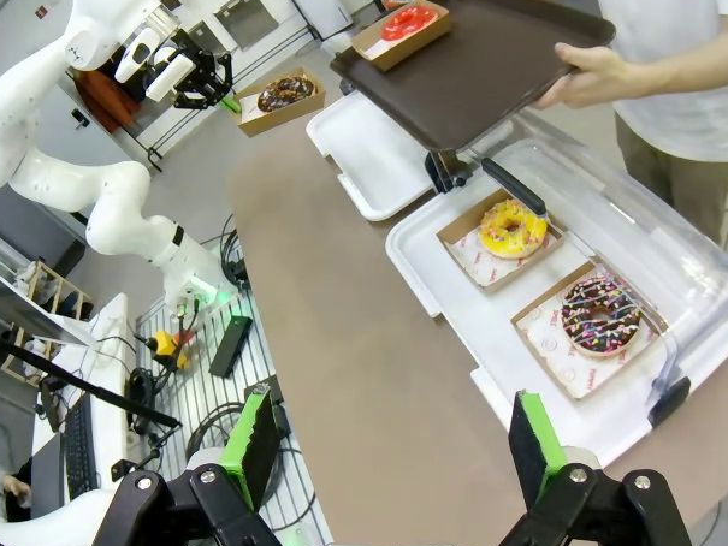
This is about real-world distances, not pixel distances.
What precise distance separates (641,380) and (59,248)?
4258 millimetres

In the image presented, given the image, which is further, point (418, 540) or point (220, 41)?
point (220, 41)

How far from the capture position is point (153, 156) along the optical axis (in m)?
3.438

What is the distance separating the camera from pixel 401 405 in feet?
1.762

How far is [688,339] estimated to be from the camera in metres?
0.356

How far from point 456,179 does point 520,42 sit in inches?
8.93

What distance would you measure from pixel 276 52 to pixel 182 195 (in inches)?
61.39

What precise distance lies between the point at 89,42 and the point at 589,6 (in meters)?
3.198

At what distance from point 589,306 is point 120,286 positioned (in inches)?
117.80

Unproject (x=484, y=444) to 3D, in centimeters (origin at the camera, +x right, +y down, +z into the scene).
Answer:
(13.7, 19.5, 45.8)

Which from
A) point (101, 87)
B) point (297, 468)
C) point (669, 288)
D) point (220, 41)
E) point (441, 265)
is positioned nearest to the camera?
point (669, 288)

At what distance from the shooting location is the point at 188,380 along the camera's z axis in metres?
0.978

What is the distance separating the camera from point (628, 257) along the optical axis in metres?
0.472

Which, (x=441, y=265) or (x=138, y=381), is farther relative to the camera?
(x=138, y=381)

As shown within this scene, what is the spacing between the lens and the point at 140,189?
0.885 meters

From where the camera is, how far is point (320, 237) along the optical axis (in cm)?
79.5

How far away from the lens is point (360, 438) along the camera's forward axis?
21.10 inches

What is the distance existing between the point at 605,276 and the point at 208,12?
3629 mm

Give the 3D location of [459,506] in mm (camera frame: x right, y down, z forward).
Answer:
(105, 261, 430)

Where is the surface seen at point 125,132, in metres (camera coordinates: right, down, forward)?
(-2.023, -1.195, 3.191)

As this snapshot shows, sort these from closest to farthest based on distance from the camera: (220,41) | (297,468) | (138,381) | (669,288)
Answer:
(669,288) → (297,468) → (138,381) → (220,41)

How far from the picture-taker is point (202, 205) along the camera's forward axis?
266.3cm

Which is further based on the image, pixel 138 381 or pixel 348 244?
pixel 138 381
